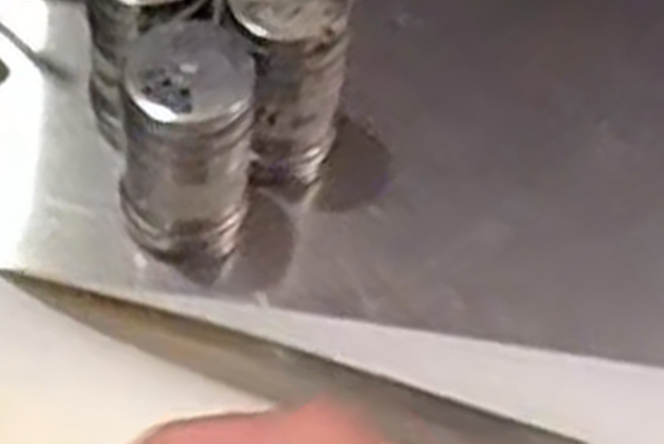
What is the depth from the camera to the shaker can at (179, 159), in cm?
58.1
